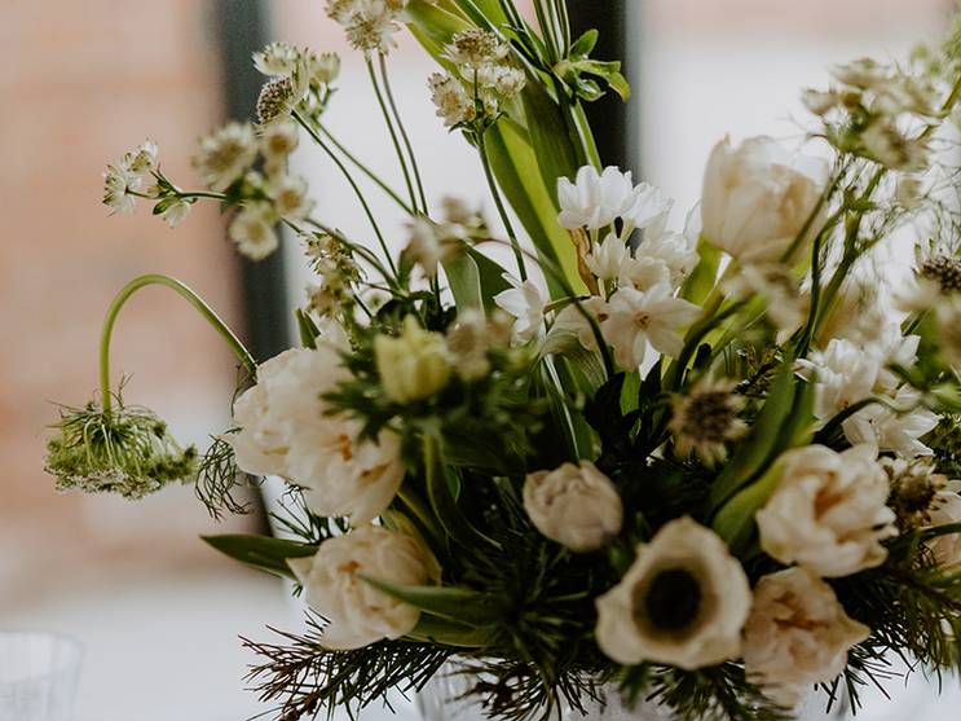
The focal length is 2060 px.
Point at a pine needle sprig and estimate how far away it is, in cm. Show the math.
Pixel: (333, 678)
Opposite edges: (252, 689), (452, 653)
Size in pixels = √((452 - 252)² + (689 - 653)²) = 203 px
Real size ≈ 8.4 cm
Distance = focal length · real size / size in pixels = 2060 · 8.4 / 203 = 85.2 cm
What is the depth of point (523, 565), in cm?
80.5
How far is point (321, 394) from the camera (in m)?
0.760
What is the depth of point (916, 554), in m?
0.845
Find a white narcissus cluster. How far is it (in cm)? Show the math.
Pixel: (625, 269)
Opposite edges: (604, 168), (640, 365)
Size in pixels = √((640 - 604)² + (365 - 168)²) = 200 px
Real size ≈ 8.4 cm
Distance = focal length · real size / size in pixels = 2060 · 8.4 / 200 = 86.5 cm
